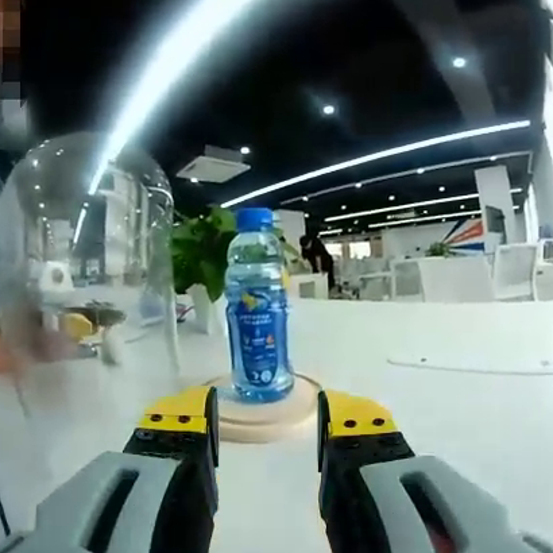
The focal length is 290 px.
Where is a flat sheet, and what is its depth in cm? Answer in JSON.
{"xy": [479, 364], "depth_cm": 31.0}
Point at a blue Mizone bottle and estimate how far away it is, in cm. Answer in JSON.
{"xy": [258, 308], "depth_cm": 27.5}
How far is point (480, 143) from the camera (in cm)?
337.8
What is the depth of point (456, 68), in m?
2.094
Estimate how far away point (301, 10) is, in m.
1.680
